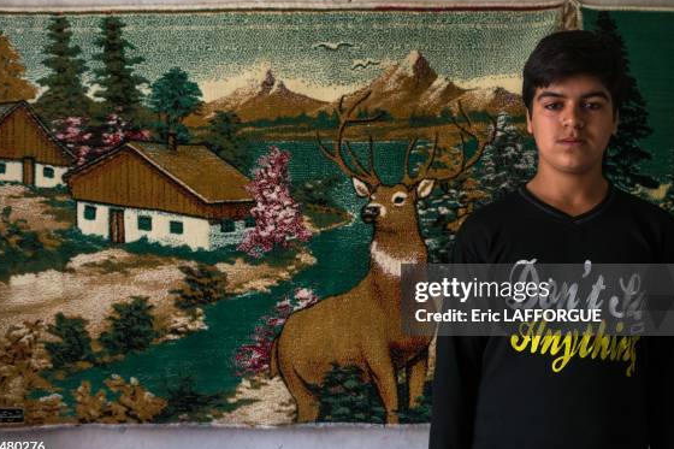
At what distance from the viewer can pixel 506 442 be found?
964 millimetres

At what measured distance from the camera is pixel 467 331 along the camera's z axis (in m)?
1.01

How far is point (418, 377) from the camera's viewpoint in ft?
4.80

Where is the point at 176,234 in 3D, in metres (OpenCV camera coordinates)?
(-0.37, 0.02, 1.47)

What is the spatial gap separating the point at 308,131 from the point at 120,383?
2.35ft

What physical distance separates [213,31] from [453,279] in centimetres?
79

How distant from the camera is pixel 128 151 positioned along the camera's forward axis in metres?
1.46

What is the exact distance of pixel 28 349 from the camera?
58.1 inches

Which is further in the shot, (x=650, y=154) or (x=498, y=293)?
(x=650, y=154)

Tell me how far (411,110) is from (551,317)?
62cm

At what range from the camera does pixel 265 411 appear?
1.47m

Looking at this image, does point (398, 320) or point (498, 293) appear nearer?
point (498, 293)

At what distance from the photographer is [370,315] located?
4.79ft

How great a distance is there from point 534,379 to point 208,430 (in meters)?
0.85

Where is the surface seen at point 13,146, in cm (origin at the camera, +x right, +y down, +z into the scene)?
(-74, -18, 147)

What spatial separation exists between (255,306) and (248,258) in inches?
4.4

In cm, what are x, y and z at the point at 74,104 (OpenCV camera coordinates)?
(-60, -27, 145)

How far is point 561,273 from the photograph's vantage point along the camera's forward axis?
978 mm

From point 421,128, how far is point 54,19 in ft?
2.83

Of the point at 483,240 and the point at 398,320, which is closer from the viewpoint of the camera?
the point at 483,240

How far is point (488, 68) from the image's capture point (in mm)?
1432
